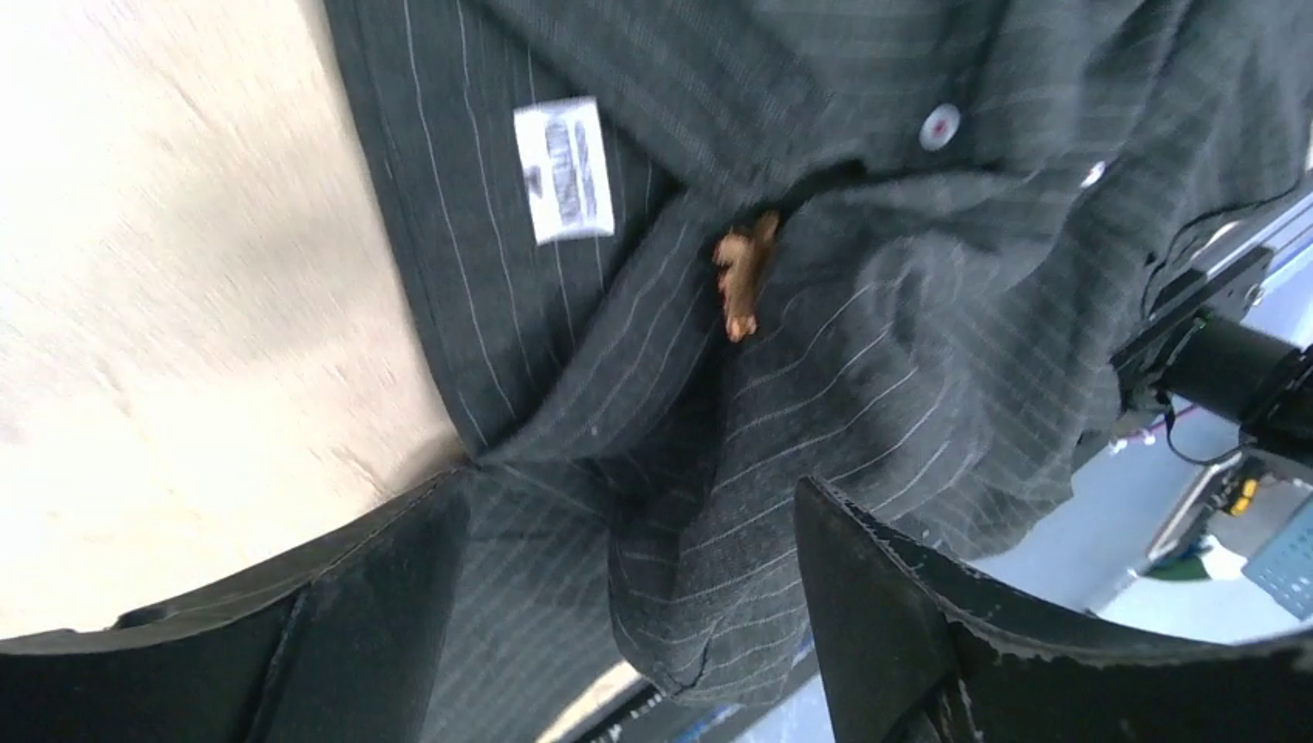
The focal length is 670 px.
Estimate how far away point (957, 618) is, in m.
0.071
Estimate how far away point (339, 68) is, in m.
0.141
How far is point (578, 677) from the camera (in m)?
0.307
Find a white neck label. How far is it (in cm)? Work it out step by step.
Location: (561, 167)
Opposite edges: (554, 101), (575, 239)
Size in pixels = √((575 − 554)² + (239 − 101)²) = 140 px
True size ≈ 3.6 cm
Distance from the camera = focal length × true size / size in pixels = 670 × 3.6 / 140 = 17.2 cm
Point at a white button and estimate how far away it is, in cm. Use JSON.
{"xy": [937, 127], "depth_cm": 19.9}
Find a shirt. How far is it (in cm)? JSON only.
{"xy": [867, 372], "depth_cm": 17.0}
